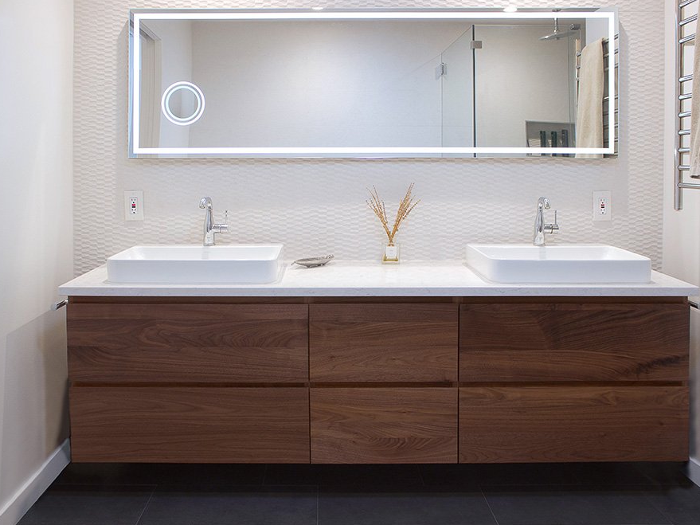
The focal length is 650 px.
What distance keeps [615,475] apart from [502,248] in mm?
905

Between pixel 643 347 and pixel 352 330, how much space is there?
917 millimetres

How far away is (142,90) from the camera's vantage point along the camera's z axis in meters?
2.49

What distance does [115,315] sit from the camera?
2.03 meters

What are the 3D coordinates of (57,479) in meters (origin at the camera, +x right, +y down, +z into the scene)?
(-1.03, 0.77, 2.30)

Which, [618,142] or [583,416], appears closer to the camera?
[583,416]

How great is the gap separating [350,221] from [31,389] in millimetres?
1271

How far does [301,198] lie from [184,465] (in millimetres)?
1096

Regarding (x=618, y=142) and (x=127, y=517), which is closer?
(x=127, y=517)

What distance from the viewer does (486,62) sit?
8.08 feet

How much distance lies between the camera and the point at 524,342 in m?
2.02

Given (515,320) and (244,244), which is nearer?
(515,320)

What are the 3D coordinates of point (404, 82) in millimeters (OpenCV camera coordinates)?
(208, -690, 2472)

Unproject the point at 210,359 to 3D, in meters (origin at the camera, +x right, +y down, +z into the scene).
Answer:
(-0.44, 0.31, 2.04)

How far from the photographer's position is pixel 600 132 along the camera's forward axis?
248 cm

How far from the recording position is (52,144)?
2.31 metres

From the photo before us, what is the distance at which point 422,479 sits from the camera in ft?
7.46

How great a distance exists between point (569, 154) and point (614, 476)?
3.93 feet

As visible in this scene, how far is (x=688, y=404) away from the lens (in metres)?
2.03

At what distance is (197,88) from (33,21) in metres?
0.58

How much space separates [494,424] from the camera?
6.72 ft
